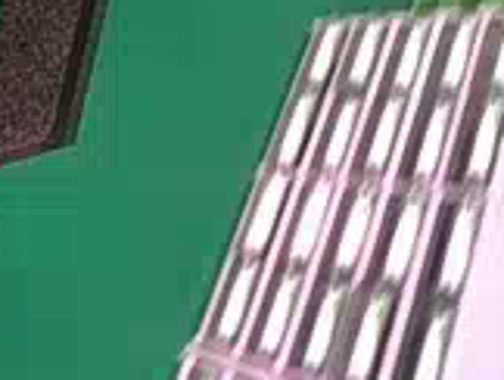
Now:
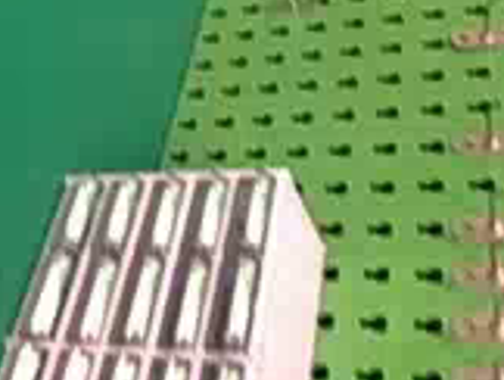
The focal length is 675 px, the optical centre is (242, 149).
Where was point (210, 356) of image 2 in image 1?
[448, 189]
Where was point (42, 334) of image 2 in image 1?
[288, 162]
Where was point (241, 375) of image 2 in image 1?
[479, 209]
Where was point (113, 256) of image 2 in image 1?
[356, 93]
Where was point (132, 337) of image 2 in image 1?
[372, 168]
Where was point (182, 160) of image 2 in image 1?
[431, 7]
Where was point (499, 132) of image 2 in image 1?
out of view
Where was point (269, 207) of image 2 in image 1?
out of view
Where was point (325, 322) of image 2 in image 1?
out of view
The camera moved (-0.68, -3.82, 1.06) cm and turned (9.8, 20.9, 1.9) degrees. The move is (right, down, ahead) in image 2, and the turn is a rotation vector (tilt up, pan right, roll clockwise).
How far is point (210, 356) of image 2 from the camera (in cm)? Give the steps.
Match in image 1: (448, 189)
Lens distortion: small
Corrected for the turn = (448, 189) rotated by (-9.8, -20.9, -1.9) degrees = (200, 301)
Parallax in y = 301 - 356 = -55 px
Pixels from centre = 301 - 149 = 152 px
Depth = (focal length * move down - pixels from centre * move ahead) / parallax = (675 * (-3.82) - 152 * 1.06) / (-55) = (-2578.5 - 161.12) / (-55) = -2739.62 / (-55) = 49.8 cm
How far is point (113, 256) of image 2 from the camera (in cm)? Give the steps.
Match in image 1: (356, 93)
Lens distortion: small
Corrected for the turn = (356, 93) rotated by (-9.8, -20.9, -1.9) degrees = (106, 210)
Parallax in y = 210 - 256 = -46 px
Pixels from centre = 210 - 149 = 61 px
Depth = (focal length * move down - pixels from centre * move ahead) / parallax = (675 * (-3.82) - 61 * 1.06) / (-46) = (-2578.5 - 64.66) / (-46) = -2643.16 / (-46) = 57.5 cm
